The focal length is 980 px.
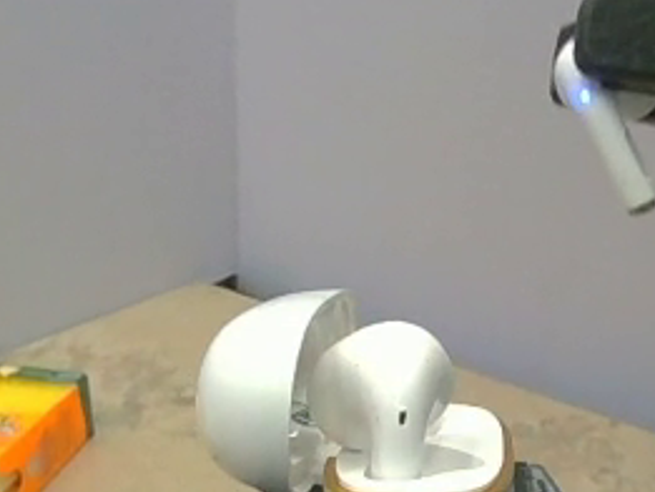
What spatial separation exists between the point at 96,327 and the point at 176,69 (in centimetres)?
23.4

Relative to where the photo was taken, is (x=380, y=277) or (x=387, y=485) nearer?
(x=387, y=485)

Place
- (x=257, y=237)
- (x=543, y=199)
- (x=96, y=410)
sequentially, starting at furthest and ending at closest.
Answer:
(x=257, y=237) > (x=543, y=199) > (x=96, y=410)

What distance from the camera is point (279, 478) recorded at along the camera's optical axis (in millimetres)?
110

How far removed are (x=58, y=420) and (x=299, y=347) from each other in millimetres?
564

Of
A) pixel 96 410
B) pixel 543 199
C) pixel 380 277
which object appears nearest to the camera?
pixel 96 410

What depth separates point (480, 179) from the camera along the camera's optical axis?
2.656 feet

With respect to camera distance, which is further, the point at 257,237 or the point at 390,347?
the point at 257,237

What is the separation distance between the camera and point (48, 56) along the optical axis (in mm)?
794

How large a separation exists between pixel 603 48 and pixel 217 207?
0.83 metres

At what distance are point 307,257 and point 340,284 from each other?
43 mm

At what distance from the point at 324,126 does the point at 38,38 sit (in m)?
0.25

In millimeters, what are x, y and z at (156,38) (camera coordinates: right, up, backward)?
(-140, 172, -871)

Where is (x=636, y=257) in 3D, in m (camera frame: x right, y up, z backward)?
(0.238, -0.008, -0.735)

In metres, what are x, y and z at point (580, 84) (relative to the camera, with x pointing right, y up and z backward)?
(0.040, 0.026, -0.153)

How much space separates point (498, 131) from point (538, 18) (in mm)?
95

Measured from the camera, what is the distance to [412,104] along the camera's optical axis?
2.736 ft

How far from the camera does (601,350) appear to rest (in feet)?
2.54

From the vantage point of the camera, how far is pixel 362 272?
3.006 feet

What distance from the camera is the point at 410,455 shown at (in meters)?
0.11

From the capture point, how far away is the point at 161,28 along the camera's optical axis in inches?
34.29

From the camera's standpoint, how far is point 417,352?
0.12 m

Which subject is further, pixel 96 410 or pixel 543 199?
pixel 543 199
